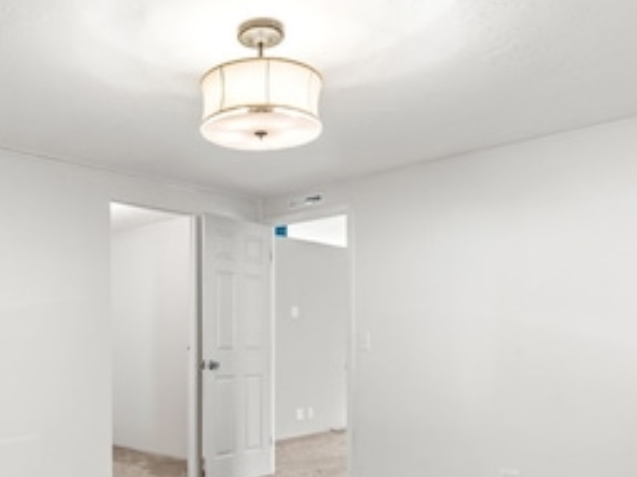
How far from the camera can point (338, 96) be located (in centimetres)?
359

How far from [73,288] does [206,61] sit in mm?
2078

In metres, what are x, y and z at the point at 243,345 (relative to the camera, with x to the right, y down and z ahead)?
(-0.67, 0.93, 5.53)

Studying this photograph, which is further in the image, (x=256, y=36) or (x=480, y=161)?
(x=480, y=161)

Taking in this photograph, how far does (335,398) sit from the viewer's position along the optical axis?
8.27 metres

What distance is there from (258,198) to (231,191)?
41 cm

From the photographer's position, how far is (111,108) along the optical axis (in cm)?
355

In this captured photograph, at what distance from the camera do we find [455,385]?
4.70m

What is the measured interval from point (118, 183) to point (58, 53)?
1986mm

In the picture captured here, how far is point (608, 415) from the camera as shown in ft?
13.5

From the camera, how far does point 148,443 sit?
6.62 metres

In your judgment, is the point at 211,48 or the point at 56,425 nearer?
the point at 211,48

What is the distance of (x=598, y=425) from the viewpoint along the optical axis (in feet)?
13.6

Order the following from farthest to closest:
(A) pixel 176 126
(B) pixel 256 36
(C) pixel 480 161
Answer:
(C) pixel 480 161, (A) pixel 176 126, (B) pixel 256 36

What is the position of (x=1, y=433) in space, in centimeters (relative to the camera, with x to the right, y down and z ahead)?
(-201, 122, 376)

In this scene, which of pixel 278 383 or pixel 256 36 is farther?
pixel 278 383

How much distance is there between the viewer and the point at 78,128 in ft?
12.6

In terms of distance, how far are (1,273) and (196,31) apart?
7.12 ft

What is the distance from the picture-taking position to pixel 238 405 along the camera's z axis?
537cm

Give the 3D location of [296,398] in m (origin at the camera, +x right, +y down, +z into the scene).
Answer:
(-0.30, 1.91, 7.68)

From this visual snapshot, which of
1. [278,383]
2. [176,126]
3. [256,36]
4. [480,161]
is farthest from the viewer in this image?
[278,383]

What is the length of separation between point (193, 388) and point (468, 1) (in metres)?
3.47

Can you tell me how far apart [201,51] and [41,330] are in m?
2.24
